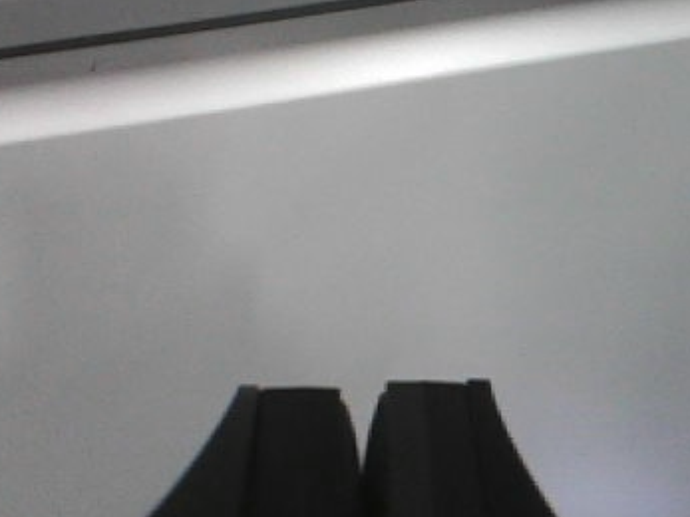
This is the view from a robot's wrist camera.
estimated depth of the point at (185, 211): 31.1 centimetres
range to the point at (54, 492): 39.0 centimetres
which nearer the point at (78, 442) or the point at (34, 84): The point at (34, 84)
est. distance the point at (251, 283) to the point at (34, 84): 9.7 centimetres
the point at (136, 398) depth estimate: 36.3 centimetres
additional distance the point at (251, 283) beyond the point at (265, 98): 4.5 centimetres
